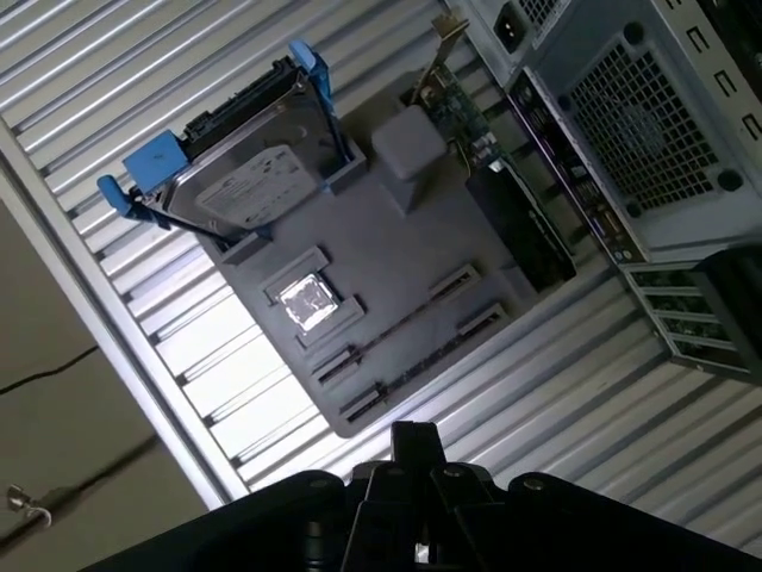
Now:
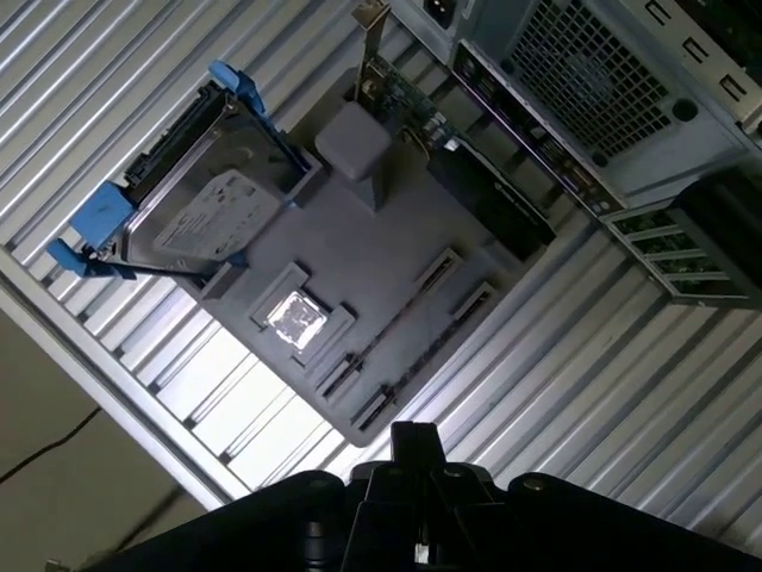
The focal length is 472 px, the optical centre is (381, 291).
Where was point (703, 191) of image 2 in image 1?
[729, 260]
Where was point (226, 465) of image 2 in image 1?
[209, 428]
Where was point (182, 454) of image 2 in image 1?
[169, 410]
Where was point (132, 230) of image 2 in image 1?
[180, 183]
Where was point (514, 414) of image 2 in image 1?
[498, 436]
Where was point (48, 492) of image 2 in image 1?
[14, 420]
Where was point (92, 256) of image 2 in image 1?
[137, 199]
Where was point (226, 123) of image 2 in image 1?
[291, 100]
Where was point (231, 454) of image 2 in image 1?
[215, 419]
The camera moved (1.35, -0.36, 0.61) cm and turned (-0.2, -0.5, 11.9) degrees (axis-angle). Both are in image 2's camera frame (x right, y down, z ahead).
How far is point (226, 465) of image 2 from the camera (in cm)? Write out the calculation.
Match in image 1: (209, 428)
Lens distortion: small
With the camera's turn undone = (209, 428) rotated by (0.2, 0.5, -11.9) degrees = (245, 458)
Shift in x = 245 − 226 = 19 px
Pixels from centre = 245 − 381 = -136 px
Depth = (focal length × move right − pixels from centre × move ahead) ÷ shift = (472 × 1.35 − (-136) × 0.61) ÷ 19 = (637.2 − (-82.96)) ÷ 19 = 720.16 ÷ 19 = 37.9 cm
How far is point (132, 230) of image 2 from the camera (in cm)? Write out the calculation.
Match in image 1: (180, 183)
Lens distortion: small
With the camera's turn undone = (180, 183) rotated by (0.2, 0.5, -11.9) degrees = (167, 225)
Shift in x = 167 − 132 = 35 px
Pixels from centre = 167 − 381 = -214 px
Depth = (focal length × move right − pixels from centre × move ahead) ÷ shift = (472 × 1.35 − (-214) × 0.61) ÷ 35 = (637.2 − (-130.54)) ÷ 35 = 767.74 ÷ 35 = 21.9 cm
